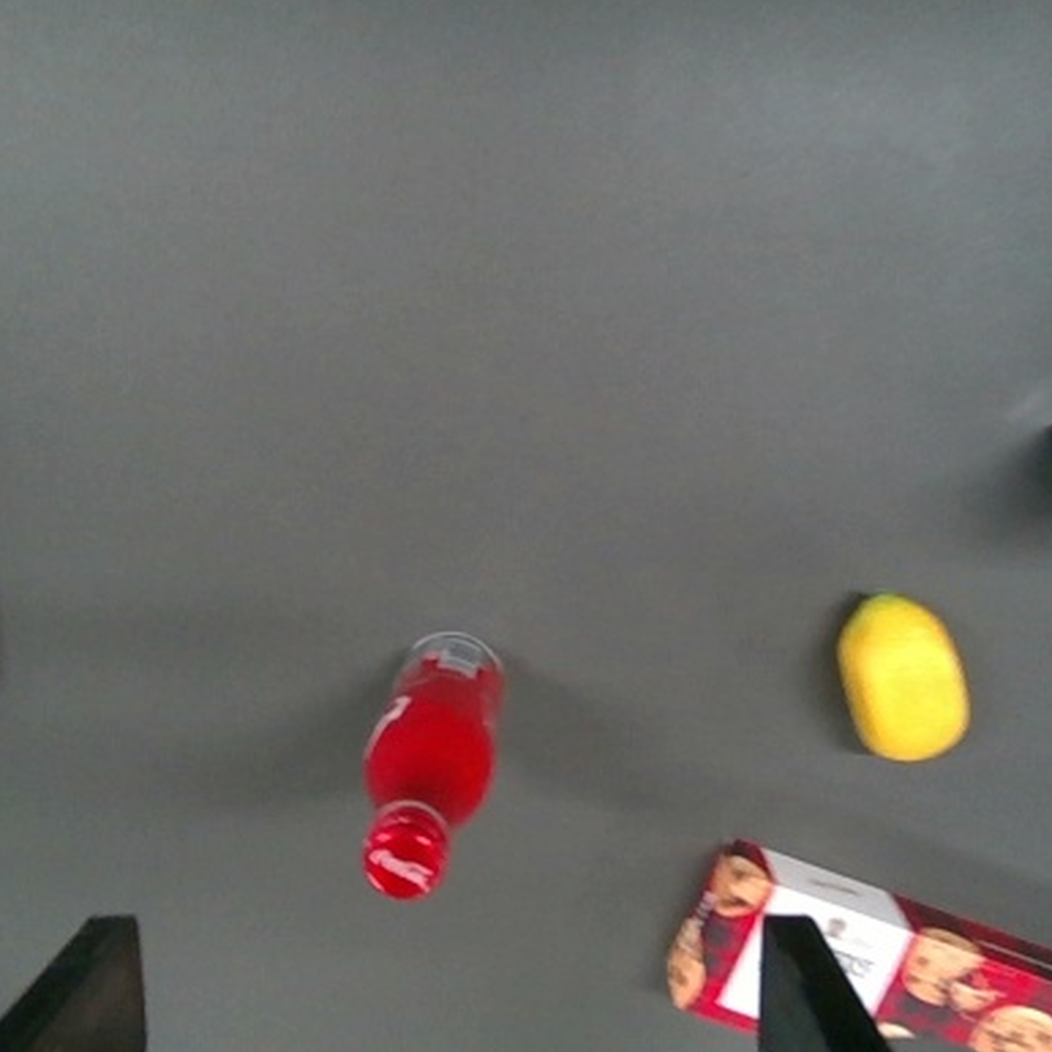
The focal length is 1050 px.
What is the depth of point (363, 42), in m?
0.465
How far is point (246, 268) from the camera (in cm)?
48.9
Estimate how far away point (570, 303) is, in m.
0.491
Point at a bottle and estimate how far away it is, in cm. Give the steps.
Pixel: (429, 750)
Edge pixels: (371, 741), (487, 791)
Size in the image = sqrt((487 - 371)^2 + (791 - 741)^2) = 126 px
Real size: about 5.0 cm
Distance from the camera = focal length * real size / size in the image = 1050 * 5.0 / 126 = 41.7 cm
